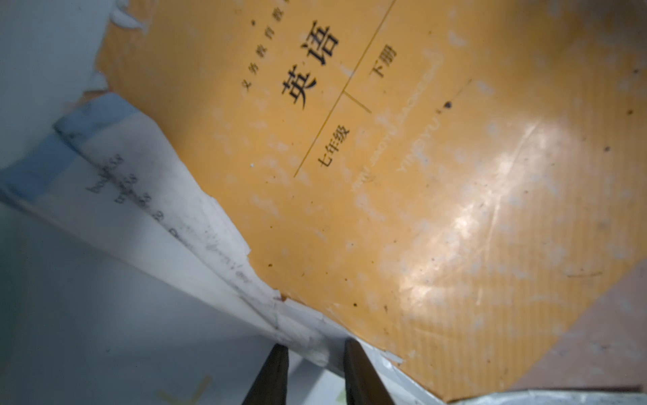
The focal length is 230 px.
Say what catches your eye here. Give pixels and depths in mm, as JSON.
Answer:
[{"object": "sticky note", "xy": [139, 195], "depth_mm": 80}]

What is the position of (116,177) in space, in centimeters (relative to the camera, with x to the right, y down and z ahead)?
(-7.0, -1.0, 7.8)

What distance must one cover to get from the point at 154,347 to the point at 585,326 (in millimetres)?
166

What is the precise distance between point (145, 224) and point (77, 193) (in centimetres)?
2.4

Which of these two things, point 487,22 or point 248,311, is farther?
point 248,311

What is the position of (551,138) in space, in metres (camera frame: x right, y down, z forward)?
(0.073, -0.020, 0.071)

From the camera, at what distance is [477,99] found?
70mm

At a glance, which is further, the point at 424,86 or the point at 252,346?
the point at 252,346

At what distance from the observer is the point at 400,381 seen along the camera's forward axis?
3.67 inches

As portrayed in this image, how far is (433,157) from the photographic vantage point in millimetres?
75

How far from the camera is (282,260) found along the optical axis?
86 mm

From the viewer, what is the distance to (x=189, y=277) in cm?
8.6

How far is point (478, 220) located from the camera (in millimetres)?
78

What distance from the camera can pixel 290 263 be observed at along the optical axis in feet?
0.284

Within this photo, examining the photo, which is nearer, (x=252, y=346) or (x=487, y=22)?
(x=487, y=22)

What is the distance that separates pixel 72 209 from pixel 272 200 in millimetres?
70

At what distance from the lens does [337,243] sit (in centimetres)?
8.3

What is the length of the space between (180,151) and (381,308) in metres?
0.092
